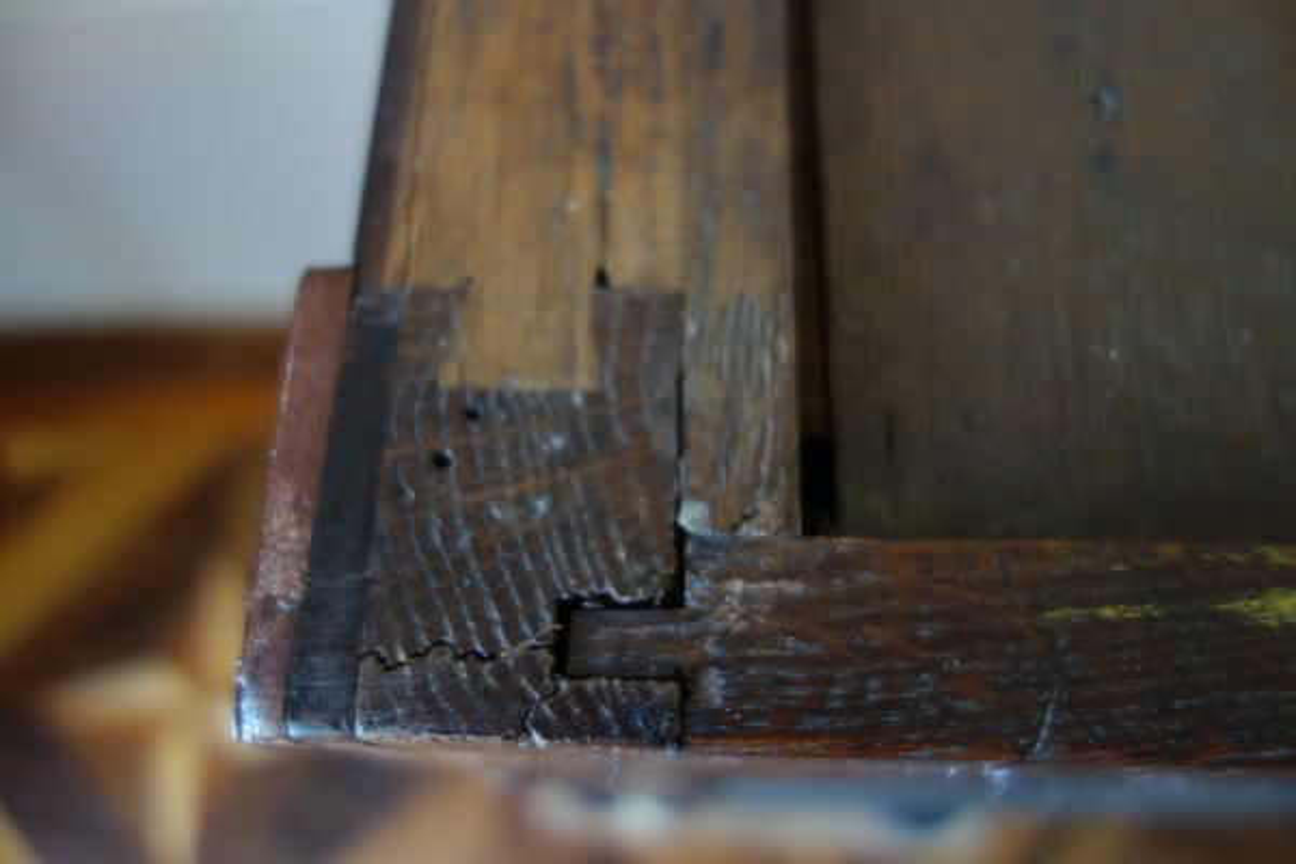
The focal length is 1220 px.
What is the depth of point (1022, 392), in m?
0.24
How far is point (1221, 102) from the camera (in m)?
0.27
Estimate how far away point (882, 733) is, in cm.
18.8
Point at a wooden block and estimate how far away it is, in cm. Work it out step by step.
Position in the image: (292, 502)
Edge pixels: (253, 739), (327, 273)
Span in the image = sqrt((327 - 253)**2 + (739 - 273)**2) = 472 px
Physical span ~ 8.0 cm
Depth = focal length * physical span / span in the image = 1220 * 8.0 / 472 = 20.7 cm
